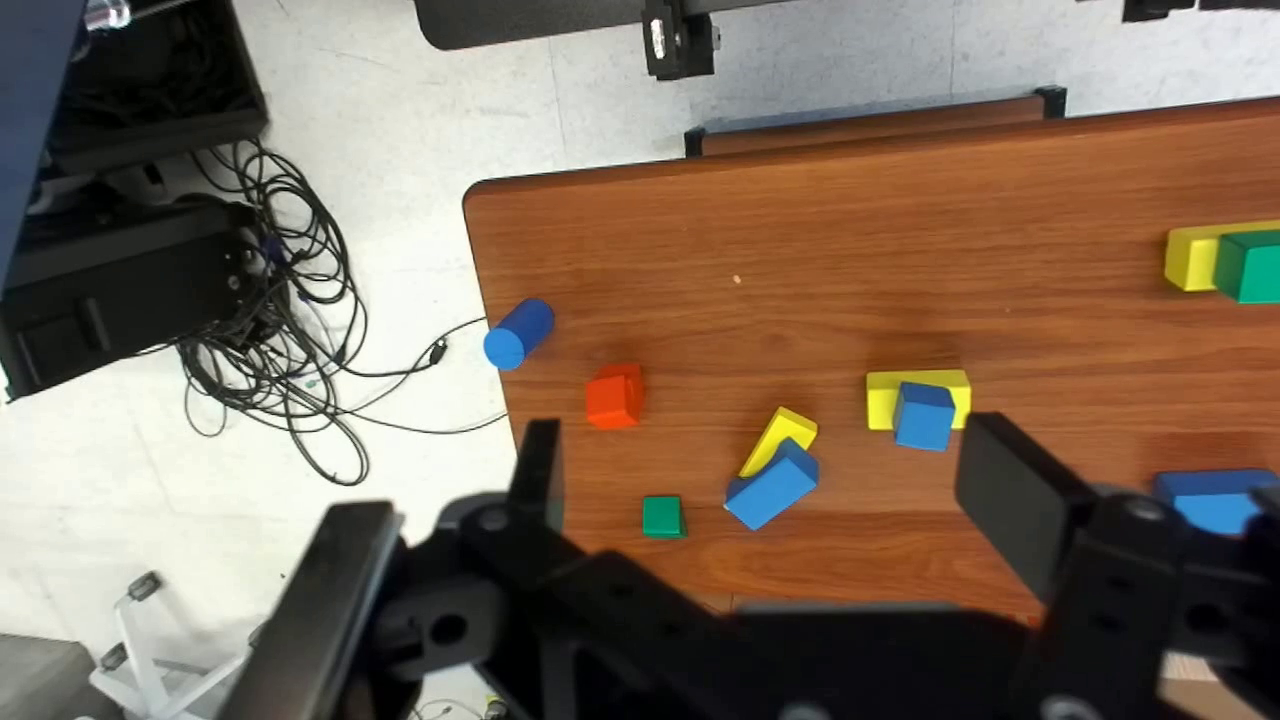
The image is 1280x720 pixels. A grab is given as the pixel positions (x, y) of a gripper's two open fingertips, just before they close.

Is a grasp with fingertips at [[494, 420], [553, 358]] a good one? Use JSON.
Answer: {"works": false, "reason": "slips"}

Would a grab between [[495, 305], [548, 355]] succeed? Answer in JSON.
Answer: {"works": true}

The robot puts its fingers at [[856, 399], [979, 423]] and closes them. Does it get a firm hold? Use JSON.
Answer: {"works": true}

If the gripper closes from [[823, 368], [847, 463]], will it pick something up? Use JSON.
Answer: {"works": false, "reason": "misses"}

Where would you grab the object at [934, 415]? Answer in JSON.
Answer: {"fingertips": [[872, 439], [969, 356]]}

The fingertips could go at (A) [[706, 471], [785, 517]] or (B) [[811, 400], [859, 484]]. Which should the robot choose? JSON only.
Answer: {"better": "A", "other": "slips"}

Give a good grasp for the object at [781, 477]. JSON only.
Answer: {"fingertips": [[718, 464], [835, 469]]}

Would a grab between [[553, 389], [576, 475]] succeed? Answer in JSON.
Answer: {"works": false, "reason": "misses"}

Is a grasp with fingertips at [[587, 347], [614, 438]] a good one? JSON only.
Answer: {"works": true}

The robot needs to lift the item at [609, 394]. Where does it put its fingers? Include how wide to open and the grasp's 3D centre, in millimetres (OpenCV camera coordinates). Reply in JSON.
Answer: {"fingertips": [[582, 398], [653, 373]], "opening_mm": 59, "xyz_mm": [-16, 18, 523]}

